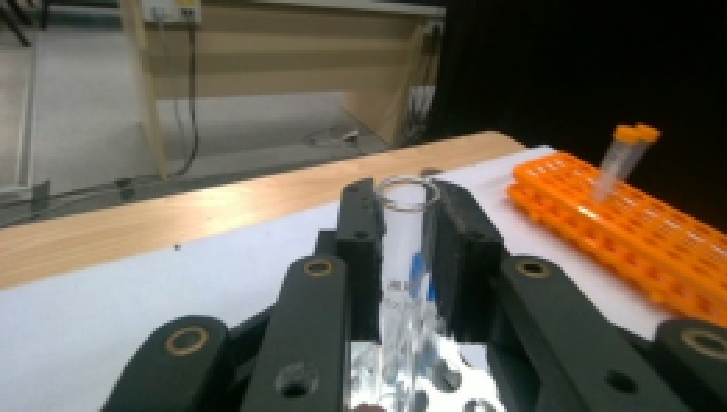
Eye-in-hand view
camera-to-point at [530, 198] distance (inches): 17.6
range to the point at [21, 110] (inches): 70.6
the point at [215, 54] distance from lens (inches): 53.2
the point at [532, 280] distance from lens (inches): 2.7
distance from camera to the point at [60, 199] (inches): 52.5
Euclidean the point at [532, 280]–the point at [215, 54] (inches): 59.6
